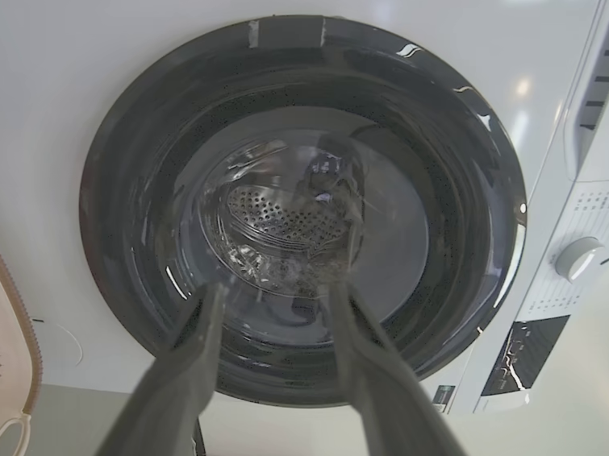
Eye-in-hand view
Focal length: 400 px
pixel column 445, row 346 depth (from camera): 49.5 centimetres
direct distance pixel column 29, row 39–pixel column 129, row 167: 15.6 centimetres
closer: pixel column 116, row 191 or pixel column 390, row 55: pixel column 390, row 55
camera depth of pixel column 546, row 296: 49.0 centimetres
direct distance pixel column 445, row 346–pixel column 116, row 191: 42.8 centimetres
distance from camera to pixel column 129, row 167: 40.2 centimetres
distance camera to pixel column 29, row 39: 36.9 centimetres
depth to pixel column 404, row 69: 35.2 centimetres
